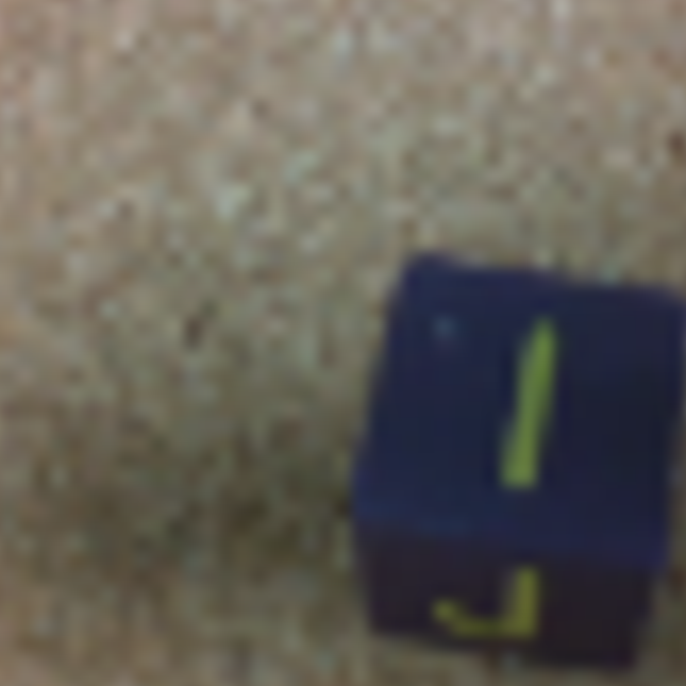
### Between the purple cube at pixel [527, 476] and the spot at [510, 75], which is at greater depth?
The spot at [510, 75]

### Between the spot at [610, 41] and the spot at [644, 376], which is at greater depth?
The spot at [610, 41]

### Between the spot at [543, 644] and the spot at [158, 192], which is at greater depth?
The spot at [158, 192]

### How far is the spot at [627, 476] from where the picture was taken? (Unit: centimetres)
17.7 centimeters

